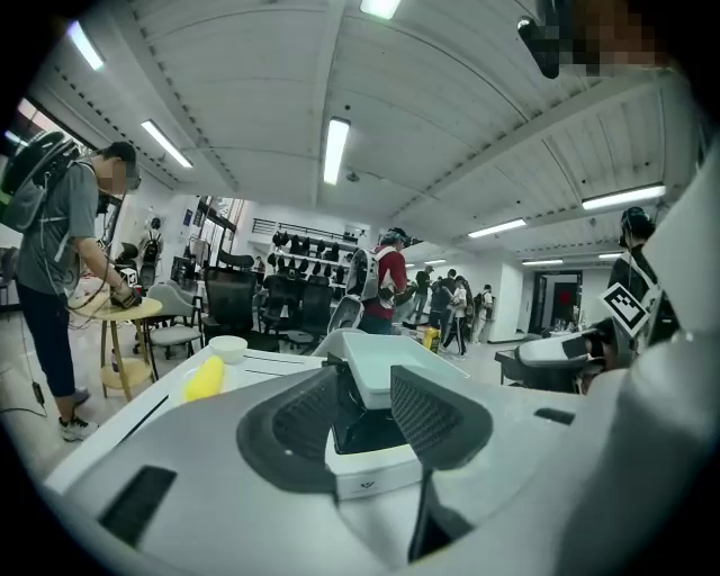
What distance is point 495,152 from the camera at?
Approximately 1306 millimeters.
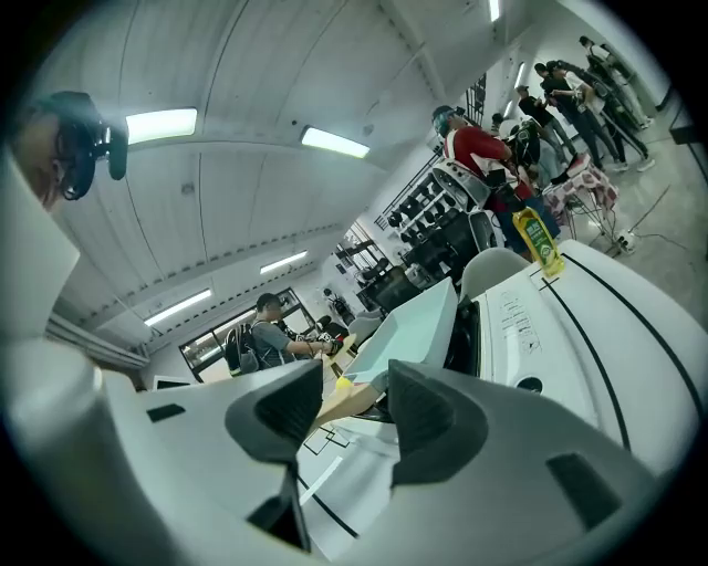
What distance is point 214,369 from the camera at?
Approximately 2861 millimeters.
